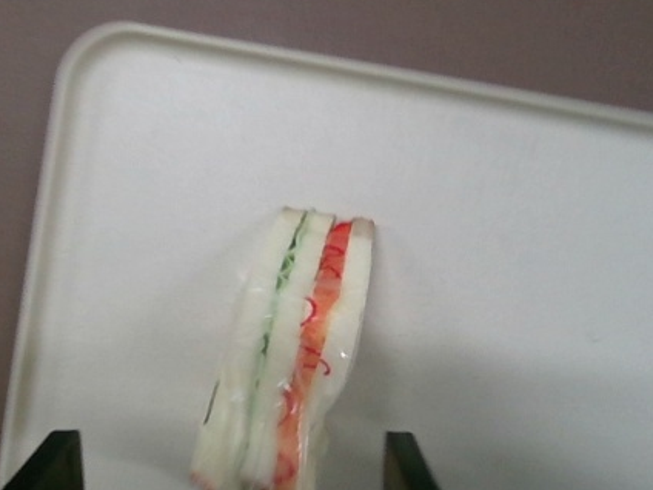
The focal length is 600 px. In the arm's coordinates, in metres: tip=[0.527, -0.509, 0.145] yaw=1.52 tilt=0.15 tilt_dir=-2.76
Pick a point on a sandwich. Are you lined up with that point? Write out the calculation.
Sandwich: at (284, 364)
Where the gripper would land: (259, 388)
Error right in the image ≈ 0.010 m
Error up in the image ≈ 0.008 m
Image right, in the arm's axes = (cos(yaw), sin(yaw)) = (cos(1.52), sin(1.52)) = (0.051, 0.999)
Image up, in the arm's axes = (-sin(yaw), cos(yaw)) = (-0.999, 0.051)
Move = error right × image right + error up × image up = 0.010 × (0.051, 0.999) + 0.008 × (-0.999, 0.051) = (-0.007, 0.010) m
Target = tip + move = (0.527, -0.509) + (-0.007, 0.010) = (0.520, -0.499) m
Distance to move = √((-0.007)² + 0.010²) = 0.012 m
Lined up (within 0.02 m)? 0.012 < 0.02, so yes
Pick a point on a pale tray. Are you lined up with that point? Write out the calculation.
Pale tray: at (555, 264)
Where the gripper would land: (259, 388)
Error right in the image ≈ 0.137 m
Error up in the image ≈ 0.043 m
Image right, in the arm's axes = (cos(yaw), sin(yaw)) = (cos(1.52), sin(1.52)) = (0.051, 0.999)
Image up, in the arm's axes = (-sin(yaw), cos(yaw)) = (-0.999, 0.051)
Move = error right × image right + error up × image up = 0.137 × (0.051, 0.999) + 0.043 × (-0.999, 0.051) = (-0.036, 0.139) m
Target = tip + move = (0.527, -0.509) + (-0.036, 0.139) = (0.491, -0.370) m
Distance to move = √((-0.036)² + 0.139²) = 0.144 m
Lined up (within 0.02 m)? 0.144 ≥ 0.02, so no
